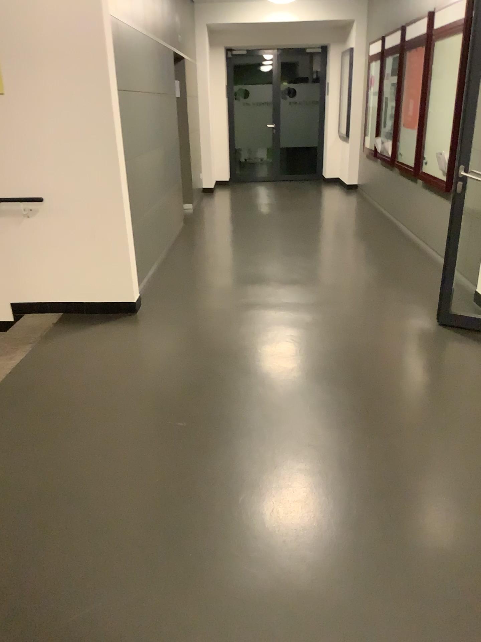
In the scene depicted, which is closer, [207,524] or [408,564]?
[408,564]

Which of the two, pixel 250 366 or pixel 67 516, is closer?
pixel 67 516

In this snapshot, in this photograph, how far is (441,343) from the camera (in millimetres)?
3416

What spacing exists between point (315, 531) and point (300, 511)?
12 centimetres

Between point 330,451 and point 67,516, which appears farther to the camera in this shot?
point 330,451

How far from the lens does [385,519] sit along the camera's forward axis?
2002mm

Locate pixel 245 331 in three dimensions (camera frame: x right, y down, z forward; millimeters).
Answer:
(42, 119, 3701)

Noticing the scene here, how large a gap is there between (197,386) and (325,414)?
75cm

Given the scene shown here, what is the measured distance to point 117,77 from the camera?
400 cm

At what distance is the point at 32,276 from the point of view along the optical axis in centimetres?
404

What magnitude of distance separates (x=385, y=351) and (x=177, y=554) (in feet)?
6.44

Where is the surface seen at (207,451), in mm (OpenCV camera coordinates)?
(-145, 631, 2439)

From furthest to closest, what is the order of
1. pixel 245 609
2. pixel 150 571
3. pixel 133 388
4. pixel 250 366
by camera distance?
1. pixel 250 366
2. pixel 133 388
3. pixel 150 571
4. pixel 245 609

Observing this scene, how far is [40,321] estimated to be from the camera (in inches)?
156

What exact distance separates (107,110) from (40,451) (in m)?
2.29

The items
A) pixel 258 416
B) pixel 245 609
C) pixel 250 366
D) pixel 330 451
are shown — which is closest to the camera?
pixel 245 609

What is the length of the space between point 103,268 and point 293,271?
1.80 meters

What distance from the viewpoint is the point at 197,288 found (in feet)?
15.0

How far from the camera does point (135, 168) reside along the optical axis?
4414 millimetres

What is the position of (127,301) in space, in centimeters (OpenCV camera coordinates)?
(-87, -10, 411)

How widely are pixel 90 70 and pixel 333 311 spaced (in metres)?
2.37

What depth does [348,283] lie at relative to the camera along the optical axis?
180 inches

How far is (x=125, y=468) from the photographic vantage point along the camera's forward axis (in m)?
2.33
